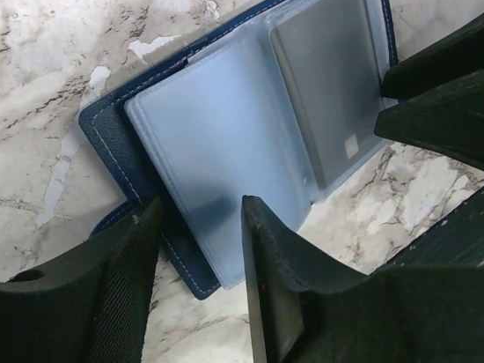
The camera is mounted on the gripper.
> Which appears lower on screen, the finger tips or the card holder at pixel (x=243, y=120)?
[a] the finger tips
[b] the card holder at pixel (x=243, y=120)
[a]
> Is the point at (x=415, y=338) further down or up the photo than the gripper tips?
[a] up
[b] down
[b]
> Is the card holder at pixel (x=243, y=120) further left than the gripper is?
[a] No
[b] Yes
[a]
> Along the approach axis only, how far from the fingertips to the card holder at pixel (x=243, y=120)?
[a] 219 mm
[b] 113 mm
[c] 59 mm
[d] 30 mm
[d]
